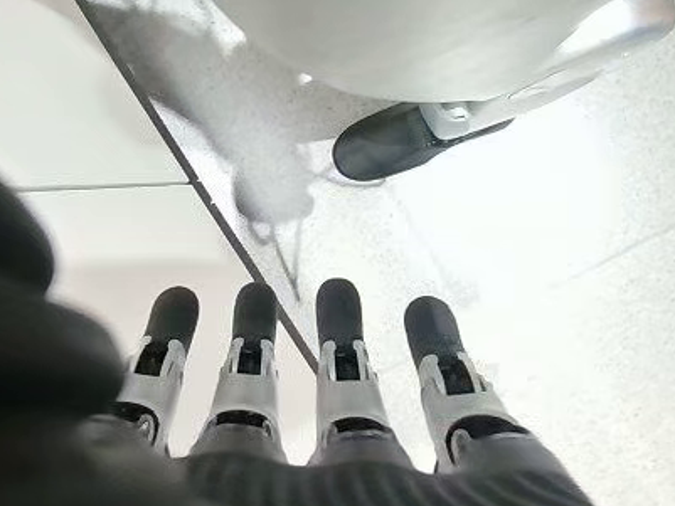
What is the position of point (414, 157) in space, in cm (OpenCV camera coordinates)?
(6.8, -8.6, 48.4)

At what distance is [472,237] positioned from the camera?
1.752ft

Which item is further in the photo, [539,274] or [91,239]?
[539,274]

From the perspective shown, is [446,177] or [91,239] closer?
[91,239]

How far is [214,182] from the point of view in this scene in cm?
54.4

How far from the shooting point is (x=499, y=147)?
524 mm

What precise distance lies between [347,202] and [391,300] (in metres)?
0.11

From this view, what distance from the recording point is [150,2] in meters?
0.54

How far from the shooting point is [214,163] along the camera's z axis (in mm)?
546

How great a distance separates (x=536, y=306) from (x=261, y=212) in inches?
11.63

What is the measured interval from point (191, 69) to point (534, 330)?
0.45 m

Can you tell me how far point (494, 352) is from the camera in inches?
21.43

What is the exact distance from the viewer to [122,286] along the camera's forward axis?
0.948 feet

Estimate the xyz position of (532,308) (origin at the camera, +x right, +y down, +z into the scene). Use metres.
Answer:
(0.191, 0.057, 0.533)

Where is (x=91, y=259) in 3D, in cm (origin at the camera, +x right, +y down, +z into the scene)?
(-14.4, 0.3, 27.8)

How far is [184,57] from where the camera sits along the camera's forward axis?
21.15 inches

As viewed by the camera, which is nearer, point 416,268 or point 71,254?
point 71,254

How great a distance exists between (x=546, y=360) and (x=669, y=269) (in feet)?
0.44

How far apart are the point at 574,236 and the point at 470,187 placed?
0.11 metres

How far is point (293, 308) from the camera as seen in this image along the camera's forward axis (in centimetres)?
55.6

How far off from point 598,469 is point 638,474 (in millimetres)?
38
